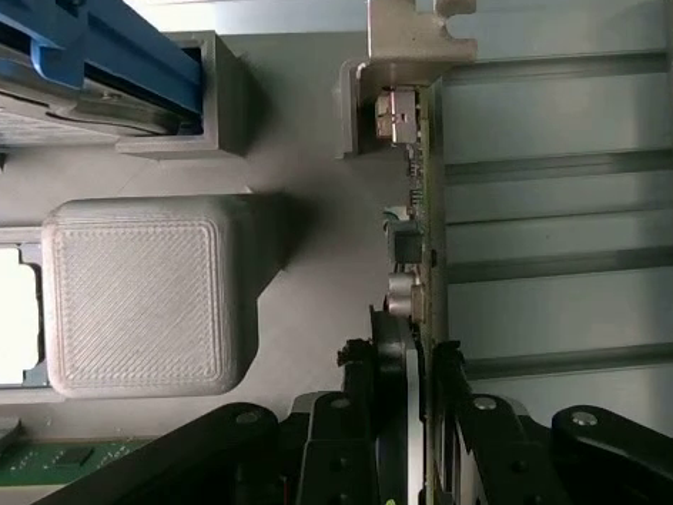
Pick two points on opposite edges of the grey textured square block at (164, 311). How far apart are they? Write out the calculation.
Real size: about 2.8 cm
Edges: (160, 198), (167, 396)
Size in the image = sqrt((167 - 160)^2 + (396 - 198)^2) = 198 px
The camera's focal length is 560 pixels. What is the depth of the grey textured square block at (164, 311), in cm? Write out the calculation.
Depth = focal length * real size / size in the image = 560 * 2.8 / 198 = 7.9 cm
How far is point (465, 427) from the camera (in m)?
0.099
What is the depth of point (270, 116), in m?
0.218
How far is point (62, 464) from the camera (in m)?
0.200
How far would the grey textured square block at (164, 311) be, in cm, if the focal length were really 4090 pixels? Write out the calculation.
Depth = focal length * real size / size in the image = 4090 * 2.8 / 198 = 57.8 cm
